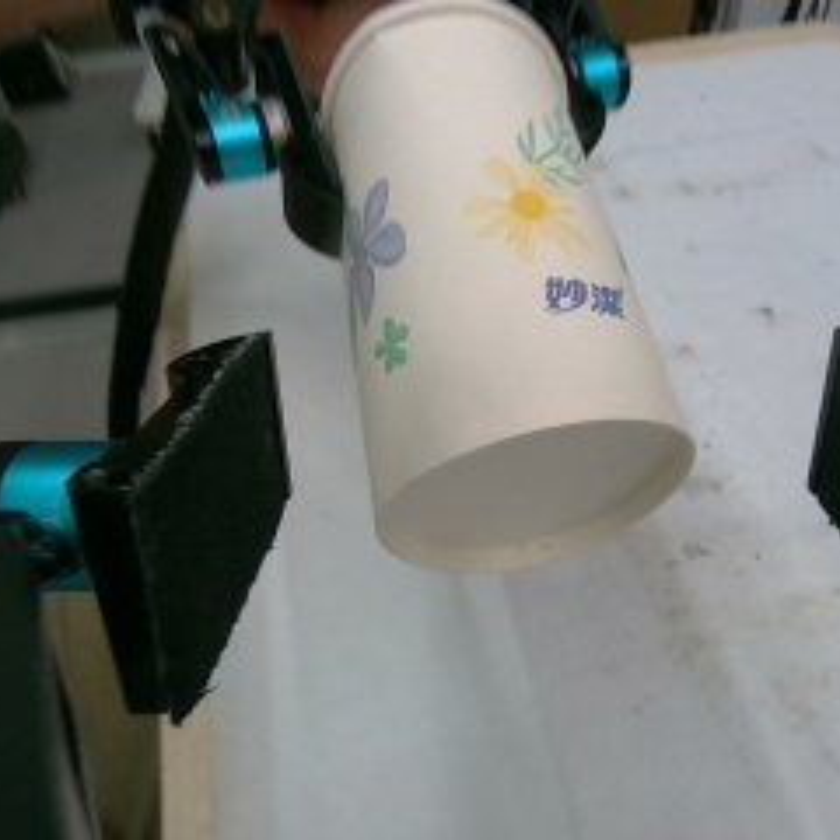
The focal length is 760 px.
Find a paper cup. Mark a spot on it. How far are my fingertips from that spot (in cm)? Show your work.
Where the fingertips would meet: pixel (549, 463), depth ~ 11.2 cm
Paper cup: pixel (530, 442), depth ~ 10.8 cm
Ahead = object depth - fingertip depth = 10.8 - 11.2 = -0.4 cm
Right of the fingertips ~ -0.3 cm
Down from the fingertips ~ -0.3 cm
Distance = sqrt(ahead**2 + right**2 + down**2) = sqrt((-0.4)**2 + (-0.3)**2 + (-0.3)**2) = 0.6 cm
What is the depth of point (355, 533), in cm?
26.9
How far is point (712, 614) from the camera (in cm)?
24.2
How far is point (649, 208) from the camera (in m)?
0.424
